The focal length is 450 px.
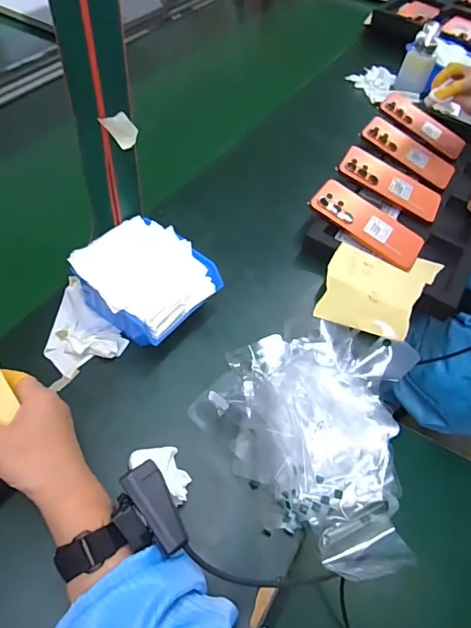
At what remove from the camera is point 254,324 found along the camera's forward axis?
0.571 metres

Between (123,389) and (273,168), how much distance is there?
1.381ft

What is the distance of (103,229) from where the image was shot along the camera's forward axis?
543 mm

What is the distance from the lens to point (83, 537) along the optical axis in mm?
330

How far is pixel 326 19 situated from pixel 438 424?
1.434 m

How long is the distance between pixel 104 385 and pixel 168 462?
0.119m

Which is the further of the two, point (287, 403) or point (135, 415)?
point (135, 415)

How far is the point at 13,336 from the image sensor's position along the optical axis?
1.662ft

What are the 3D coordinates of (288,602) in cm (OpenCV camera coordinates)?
(7.1, 38.5, 59.5)

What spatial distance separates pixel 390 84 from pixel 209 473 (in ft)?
3.065

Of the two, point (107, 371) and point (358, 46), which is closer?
point (107, 371)

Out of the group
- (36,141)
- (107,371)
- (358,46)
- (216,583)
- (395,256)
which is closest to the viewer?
(216,583)

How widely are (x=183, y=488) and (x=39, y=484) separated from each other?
0.138 meters

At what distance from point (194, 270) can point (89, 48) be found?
0.800 ft

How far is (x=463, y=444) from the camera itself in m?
1.442

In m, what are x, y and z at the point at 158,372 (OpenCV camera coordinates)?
(-0.089, 0.068, 0.515)

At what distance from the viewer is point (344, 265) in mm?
586

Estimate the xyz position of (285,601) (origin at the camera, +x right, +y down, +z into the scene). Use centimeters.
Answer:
(6.7, 38.5, 59.7)

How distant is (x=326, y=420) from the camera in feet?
1.533

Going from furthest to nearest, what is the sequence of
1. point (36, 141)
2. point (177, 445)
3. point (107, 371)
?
point (36, 141), point (107, 371), point (177, 445)

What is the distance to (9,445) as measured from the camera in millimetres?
340

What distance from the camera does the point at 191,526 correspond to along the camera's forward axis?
0.416m

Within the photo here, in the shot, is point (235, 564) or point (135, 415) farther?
point (135, 415)
